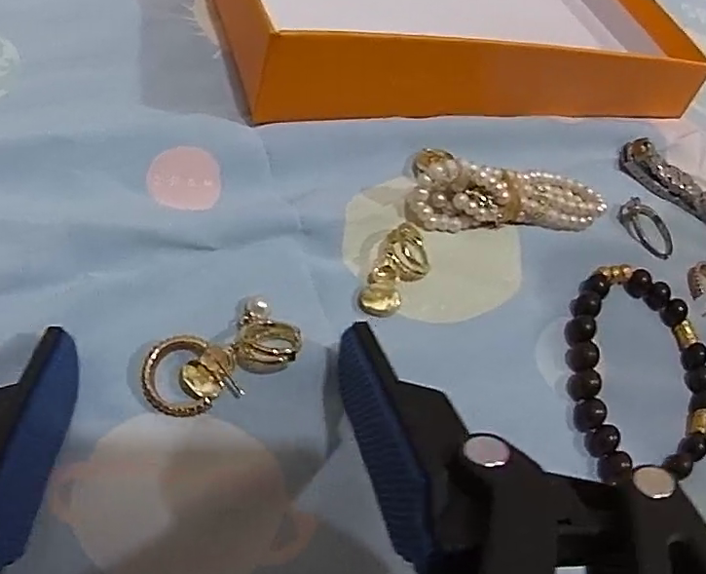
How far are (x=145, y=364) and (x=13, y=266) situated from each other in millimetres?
40

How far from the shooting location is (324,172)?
0.164m

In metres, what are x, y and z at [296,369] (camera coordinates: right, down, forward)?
(-0.012, 0.019, 0.133)

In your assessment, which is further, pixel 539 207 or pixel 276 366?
pixel 539 207

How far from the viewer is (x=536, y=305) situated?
0.162 meters

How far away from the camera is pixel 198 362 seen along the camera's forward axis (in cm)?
12.6

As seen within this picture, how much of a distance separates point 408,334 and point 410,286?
0.046ft

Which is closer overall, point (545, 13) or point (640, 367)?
point (640, 367)

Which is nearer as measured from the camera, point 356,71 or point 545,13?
point 356,71

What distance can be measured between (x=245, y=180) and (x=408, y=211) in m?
0.046

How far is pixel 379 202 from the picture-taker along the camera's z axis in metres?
0.164

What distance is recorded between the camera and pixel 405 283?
0.506 ft

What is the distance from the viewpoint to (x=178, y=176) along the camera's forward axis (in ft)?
0.488

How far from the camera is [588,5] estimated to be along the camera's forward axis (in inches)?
10.89

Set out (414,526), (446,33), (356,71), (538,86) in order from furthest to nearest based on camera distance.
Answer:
(446,33) → (538,86) → (356,71) → (414,526)

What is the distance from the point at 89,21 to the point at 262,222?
0.315ft

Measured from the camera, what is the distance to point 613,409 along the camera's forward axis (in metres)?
0.152

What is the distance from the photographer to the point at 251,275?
0.142 metres

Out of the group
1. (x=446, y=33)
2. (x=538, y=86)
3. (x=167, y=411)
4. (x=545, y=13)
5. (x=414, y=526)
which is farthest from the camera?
(x=545, y=13)

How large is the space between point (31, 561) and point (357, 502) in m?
0.066

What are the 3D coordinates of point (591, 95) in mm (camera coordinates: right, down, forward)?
(92, -65, 203)

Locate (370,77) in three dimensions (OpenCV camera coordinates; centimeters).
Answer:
(0.6, -5.8, 16.1)

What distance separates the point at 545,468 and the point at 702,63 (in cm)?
18.5
